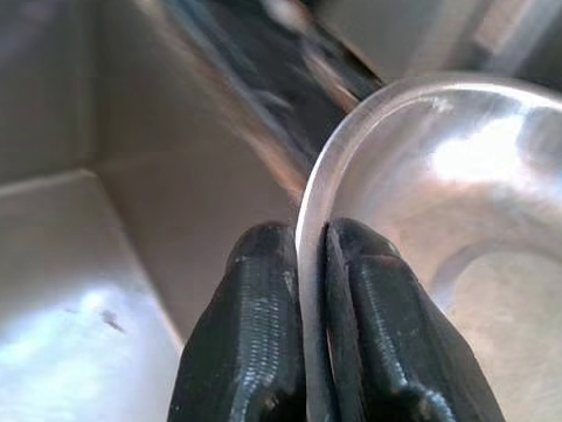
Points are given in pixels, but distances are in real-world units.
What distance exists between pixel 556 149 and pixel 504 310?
0.066m

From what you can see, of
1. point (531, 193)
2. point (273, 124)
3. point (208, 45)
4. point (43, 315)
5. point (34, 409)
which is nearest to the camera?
point (531, 193)

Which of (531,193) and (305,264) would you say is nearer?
(305,264)

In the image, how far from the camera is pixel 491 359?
0.133 metres

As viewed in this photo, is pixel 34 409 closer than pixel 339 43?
No

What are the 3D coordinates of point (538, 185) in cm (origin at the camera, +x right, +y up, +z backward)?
(9.5, 1.0, -17.2)

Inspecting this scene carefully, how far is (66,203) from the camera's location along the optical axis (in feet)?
1.401

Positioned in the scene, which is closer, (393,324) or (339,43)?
(393,324)

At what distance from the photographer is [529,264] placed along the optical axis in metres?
0.163

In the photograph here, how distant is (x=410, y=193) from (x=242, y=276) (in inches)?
3.71

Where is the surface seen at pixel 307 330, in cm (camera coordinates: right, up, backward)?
(0.5, -2.0, -8.0)

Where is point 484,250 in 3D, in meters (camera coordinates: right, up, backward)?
(0.069, -0.014, -0.159)

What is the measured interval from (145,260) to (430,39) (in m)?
0.293

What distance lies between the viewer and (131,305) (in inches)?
15.31

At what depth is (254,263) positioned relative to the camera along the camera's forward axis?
2.91 inches

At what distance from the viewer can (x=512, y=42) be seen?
0.188 meters

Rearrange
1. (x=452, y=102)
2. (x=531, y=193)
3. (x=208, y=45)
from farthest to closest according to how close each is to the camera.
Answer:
1. (x=208, y=45)
2. (x=531, y=193)
3. (x=452, y=102)

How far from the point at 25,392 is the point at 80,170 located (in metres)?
0.204

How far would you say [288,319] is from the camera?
65mm

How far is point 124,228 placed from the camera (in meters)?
0.419

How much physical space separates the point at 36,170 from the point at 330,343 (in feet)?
1.365

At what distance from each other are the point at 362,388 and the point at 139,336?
0.346 meters

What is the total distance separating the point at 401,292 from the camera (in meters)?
0.069
